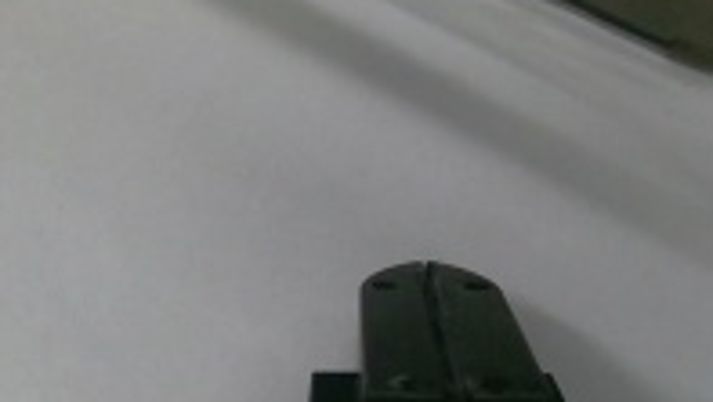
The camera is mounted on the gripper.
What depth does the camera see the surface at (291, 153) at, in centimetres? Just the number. 12.7
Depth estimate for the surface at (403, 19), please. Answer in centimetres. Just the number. 13.8
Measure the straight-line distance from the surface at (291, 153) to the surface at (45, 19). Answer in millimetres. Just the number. 54
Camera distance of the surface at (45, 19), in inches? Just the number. 5.6
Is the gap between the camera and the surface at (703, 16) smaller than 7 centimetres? no
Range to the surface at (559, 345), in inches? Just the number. 4.4
